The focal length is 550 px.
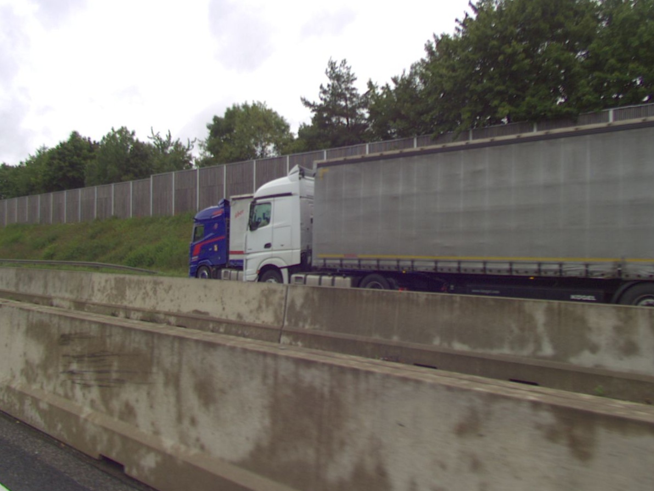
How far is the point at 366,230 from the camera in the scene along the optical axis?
15154 mm

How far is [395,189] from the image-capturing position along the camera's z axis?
44.3 ft

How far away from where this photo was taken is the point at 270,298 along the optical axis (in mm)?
8397

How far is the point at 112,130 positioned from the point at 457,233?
6300cm

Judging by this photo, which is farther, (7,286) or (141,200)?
(141,200)

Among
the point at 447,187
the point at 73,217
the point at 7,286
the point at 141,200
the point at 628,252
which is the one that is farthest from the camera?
the point at 73,217

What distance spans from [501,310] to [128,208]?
59.7 m

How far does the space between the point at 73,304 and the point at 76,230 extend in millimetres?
56412

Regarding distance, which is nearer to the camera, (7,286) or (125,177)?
(7,286)

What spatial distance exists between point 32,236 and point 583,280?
71.3 meters

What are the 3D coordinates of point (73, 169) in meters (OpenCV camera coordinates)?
(-34.35, -9.99, 72.27)

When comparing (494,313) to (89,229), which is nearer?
(494,313)

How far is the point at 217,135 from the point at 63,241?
22153 millimetres

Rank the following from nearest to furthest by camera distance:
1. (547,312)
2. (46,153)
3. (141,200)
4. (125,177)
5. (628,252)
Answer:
1. (547,312)
2. (628,252)
3. (141,200)
4. (125,177)
5. (46,153)

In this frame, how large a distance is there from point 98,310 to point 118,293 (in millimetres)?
827

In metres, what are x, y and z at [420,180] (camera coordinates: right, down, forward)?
(2.21, -1.51, 13.11)

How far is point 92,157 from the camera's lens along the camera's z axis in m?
74.3

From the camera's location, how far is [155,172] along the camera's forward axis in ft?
195

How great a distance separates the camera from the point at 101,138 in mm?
65559

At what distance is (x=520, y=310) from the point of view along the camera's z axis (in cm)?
606

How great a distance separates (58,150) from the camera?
234 ft

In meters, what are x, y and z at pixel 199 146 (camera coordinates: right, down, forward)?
(-13.92, -10.40, 58.56)

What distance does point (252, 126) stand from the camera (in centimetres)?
4945
